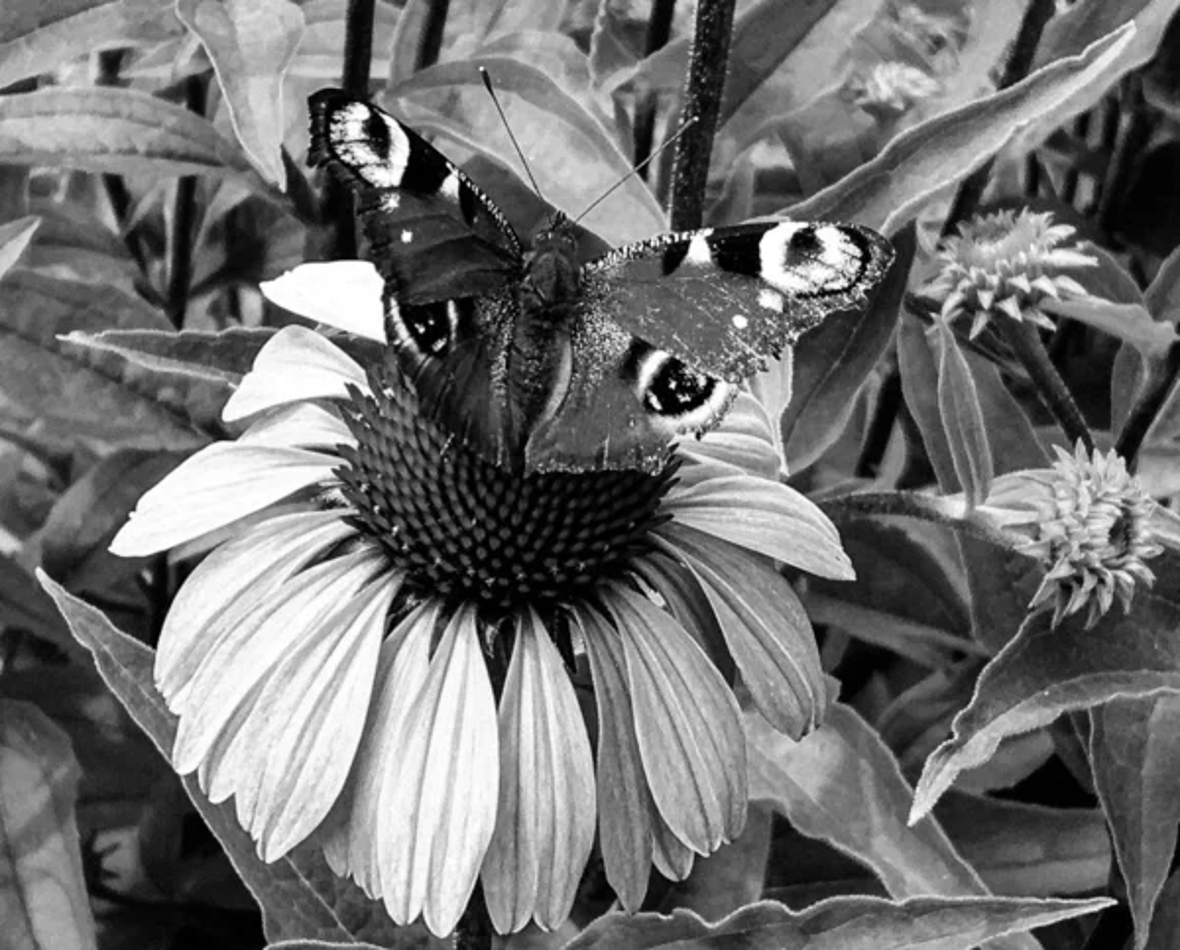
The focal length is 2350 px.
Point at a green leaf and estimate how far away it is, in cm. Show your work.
Location: (954, 144)
Edge pixels: (789, 215), (1131, 38)
Apparent size = √((1131 - 789)² + (215 - 38)²) = 385 px
Real size ≈ 4.4 cm
Depth = focal length · real size / apparent size = 2350 · 4.4 / 385 = 26.9 cm
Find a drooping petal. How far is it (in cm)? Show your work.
Location: (441, 787)
Edge pixels: (429, 925), (465, 606)
Apparent size = √((465 - 429)² + (925 - 606)²) = 321 px
Real size ≈ 3.2 cm
Depth = focal length · real size / apparent size = 2350 · 3.2 / 321 = 23.4 cm
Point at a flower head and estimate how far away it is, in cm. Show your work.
Location: (472, 636)
Edge pixels: (118, 535), (815, 724)
Apparent size = √((815 - 118)² + (724 - 535)²) = 722 px
Real size ≈ 7.7 cm
Depth = focal length · real size / apparent size = 2350 · 7.7 / 722 = 25.1 cm
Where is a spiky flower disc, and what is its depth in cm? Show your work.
Location: (1090, 535)
Edge pixels: (1086, 624), (1096, 451)
Apparent size = √((1096 - 1086)² + (624 - 451)²) = 173 px
Real size ≈ 2.0 cm
Depth = focal length · real size / apparent size = 2350 · 2.0 / 173 = 27.2 cm
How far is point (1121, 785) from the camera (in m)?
0.27
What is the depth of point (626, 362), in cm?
25.0
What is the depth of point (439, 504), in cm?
25.5
